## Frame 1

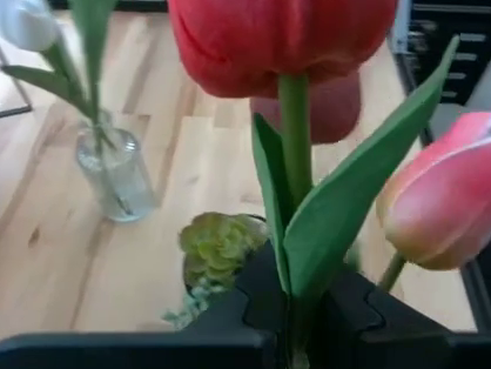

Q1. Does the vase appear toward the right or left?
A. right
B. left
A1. B.

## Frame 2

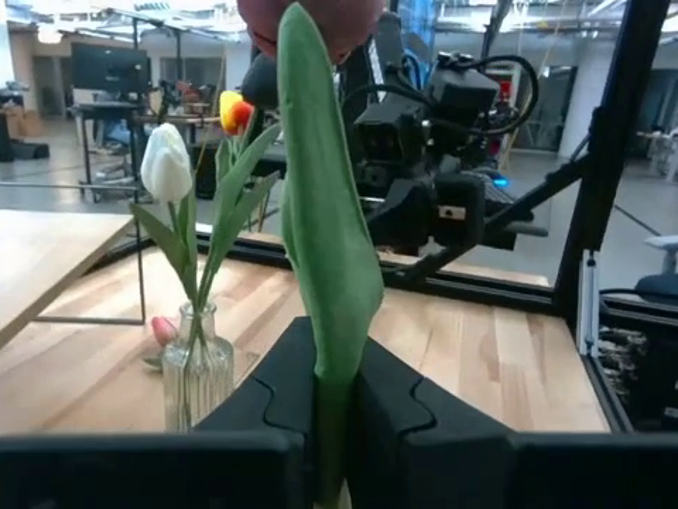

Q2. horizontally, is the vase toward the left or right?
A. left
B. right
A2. A.

